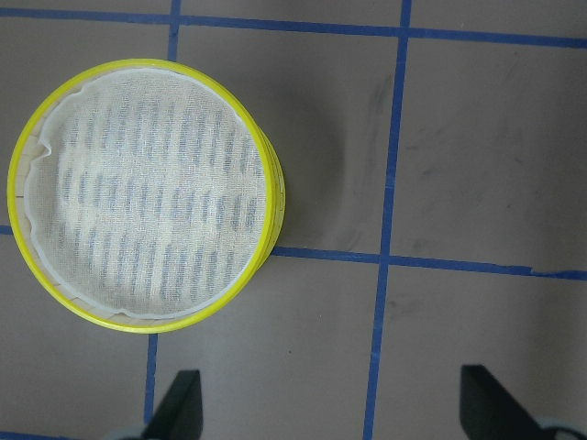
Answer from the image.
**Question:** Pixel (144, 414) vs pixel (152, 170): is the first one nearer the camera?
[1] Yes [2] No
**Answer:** [2] No

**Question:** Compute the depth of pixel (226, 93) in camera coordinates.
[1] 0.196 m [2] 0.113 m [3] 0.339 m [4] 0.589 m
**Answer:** [3] 0.339 m

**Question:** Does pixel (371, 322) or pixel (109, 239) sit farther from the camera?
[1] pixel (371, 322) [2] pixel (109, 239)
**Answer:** [1] pixel (371, 322)

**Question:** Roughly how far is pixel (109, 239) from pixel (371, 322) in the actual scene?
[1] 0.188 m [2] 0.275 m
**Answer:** [2] 0.275 m

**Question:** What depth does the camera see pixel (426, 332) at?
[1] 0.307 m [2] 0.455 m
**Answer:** [2] 0.455 m

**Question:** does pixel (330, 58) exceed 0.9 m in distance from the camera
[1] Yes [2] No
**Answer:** [2] No

